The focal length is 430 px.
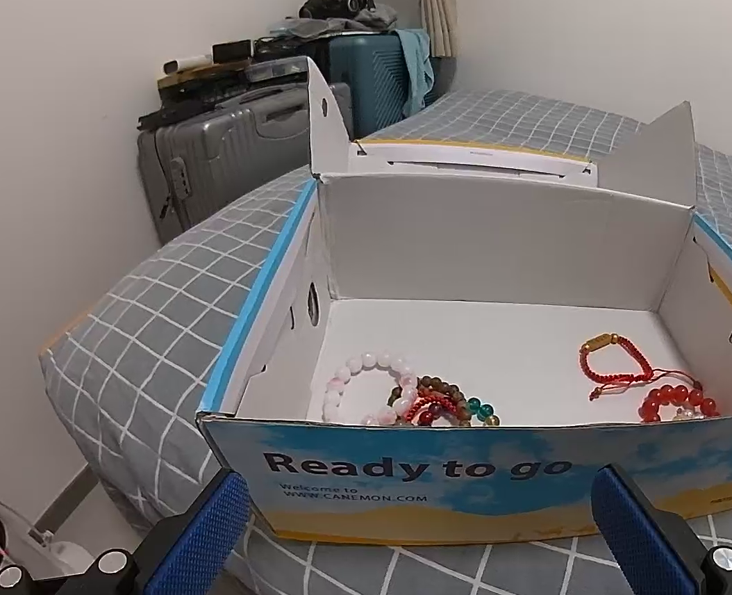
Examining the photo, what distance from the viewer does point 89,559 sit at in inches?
25.85

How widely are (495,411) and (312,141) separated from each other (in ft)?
0.826

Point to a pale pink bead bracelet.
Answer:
(363, 380)

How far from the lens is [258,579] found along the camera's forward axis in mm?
227

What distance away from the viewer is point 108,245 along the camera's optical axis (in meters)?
0.802

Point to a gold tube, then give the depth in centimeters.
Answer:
(600, 341), 32.3 centimeters

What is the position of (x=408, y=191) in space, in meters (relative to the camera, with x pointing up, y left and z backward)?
(0.084, -0.032, -0.329)

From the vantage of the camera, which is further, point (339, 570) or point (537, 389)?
point (537, 389)

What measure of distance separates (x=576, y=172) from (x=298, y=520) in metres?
0.553

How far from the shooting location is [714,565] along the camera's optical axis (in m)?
0.048

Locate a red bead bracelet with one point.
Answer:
[679, 404]

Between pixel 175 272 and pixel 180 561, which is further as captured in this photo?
pixel 175 272

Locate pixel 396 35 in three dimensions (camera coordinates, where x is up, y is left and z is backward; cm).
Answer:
(72.5, -5.9, -101.7)

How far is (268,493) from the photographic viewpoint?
0.596ft

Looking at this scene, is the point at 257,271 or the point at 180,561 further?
the point at 257,271

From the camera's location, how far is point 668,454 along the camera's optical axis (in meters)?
0.141

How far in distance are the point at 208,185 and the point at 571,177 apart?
1.963 feet

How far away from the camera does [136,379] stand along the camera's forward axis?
33.2 cm

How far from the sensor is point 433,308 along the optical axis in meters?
0.378

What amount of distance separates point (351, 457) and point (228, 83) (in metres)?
0.910
